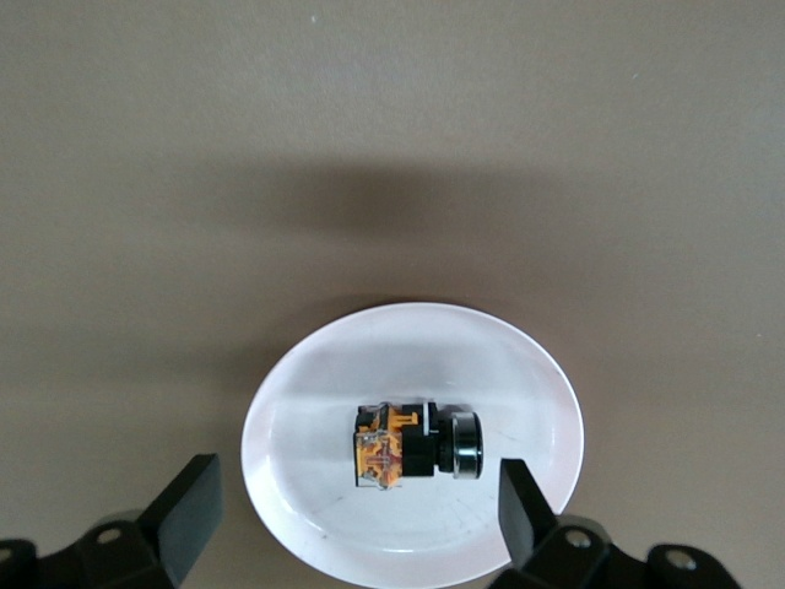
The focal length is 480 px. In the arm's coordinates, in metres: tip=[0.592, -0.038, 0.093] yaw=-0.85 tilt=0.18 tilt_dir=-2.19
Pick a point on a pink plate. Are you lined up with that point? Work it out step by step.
Pink plate: at (307, 405)
Where the gripper would land: (365, 359)
Offset right in the image ≈ -0.033 m
Offset up in the image ≈ -0.027 m
Image right, in the arm's axes = (cos(yaw), sin(yaw)) = (cos(-0.85), sin(-0.85)) = (0.660, -0.751)
Image up, in the arm's axes = (-sin(yaw), cos(yaw)) = (0.751, 0.660)
Move = offset right × image right + offset up × image up = -0.033 × (0.660, -0.751) + (-0.027) × (0.751, 0.660) = (-0.042, 0.007) m
Goal = tip + move = (0.592, -0.038) + (-0.042, 0.007) = (0.550, -0.031) m
Length of the move = √((-0.042)² + 0.007²) = 0.043 m
Lined up (within 0.02 m)? 0.043 ≥ 0.02, so no
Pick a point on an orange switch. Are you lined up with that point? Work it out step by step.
Orange switch: at (412, 443)
Where the gripper would land: (365, 359)
Offset right in the image ≈ 0.023 m
Offset up in the image ≈ -0.035 m
Image right, in the arm's axes = (cos(yaw), sin(yaw)) = (cos(-0.85), sin(-0.85)) = (0.660, -0.751)
Image up, in the arm's axes = (-sin(yaw), cos(yaw)) = (0.751, 0.660)
Move = offset right × image right + offset up × image up = 0.023 × (0.660, -0.751) + (-0.035) × (0.751, 0.660) = (-0.011, -0.040) m
Goal = tip + move = (0.592, -0.038) + (-0.011, -0.040) = (0.581, -0.078) m
Length of the move = √((-0.011)² + (-0.040)²) = 0.041 m
Lined up (within 0.02 m)? 0.041 ≥ 0.02, so no
